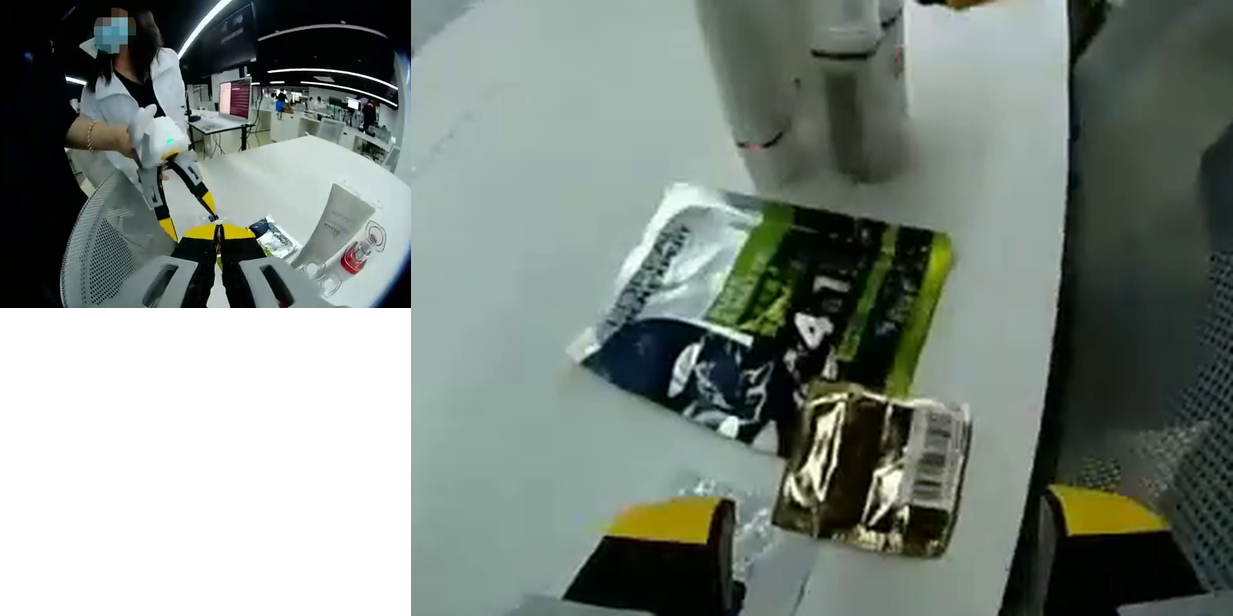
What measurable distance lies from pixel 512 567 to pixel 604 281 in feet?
0.518

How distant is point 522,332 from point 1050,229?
289 mm

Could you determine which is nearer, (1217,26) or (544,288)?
(1217,26)

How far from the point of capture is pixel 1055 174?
9.72 inches

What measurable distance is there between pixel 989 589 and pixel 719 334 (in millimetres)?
153

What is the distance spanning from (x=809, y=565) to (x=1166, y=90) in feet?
0.954

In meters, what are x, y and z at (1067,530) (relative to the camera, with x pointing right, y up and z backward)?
(0.048, -0.046, -0.085)

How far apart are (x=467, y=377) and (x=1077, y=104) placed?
428 mm

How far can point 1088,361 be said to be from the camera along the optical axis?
0.207 m

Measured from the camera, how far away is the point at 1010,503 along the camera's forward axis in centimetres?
16.7

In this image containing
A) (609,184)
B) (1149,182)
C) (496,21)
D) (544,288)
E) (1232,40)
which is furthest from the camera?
(496,21)

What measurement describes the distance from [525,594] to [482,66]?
63.4 centimetres

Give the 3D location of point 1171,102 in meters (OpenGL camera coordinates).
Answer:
(0.187, 0.109, -0.203)

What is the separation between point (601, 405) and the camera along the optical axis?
0.214 m

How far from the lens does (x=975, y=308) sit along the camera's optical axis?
0.697 ft

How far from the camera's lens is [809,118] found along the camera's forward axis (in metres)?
0.251

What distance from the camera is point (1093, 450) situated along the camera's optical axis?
0.181 metres

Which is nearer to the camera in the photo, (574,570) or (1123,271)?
(574,570)

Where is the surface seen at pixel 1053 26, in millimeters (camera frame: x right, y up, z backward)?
(192, 235, -337)

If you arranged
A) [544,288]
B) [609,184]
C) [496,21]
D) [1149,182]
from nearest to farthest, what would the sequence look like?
[1149,182] → [544,288] → [609,184] → [496,21]

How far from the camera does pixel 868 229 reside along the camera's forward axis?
0.235 meters

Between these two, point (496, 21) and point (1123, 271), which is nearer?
point (1123, 271)

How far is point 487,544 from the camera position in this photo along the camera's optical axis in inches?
7.18
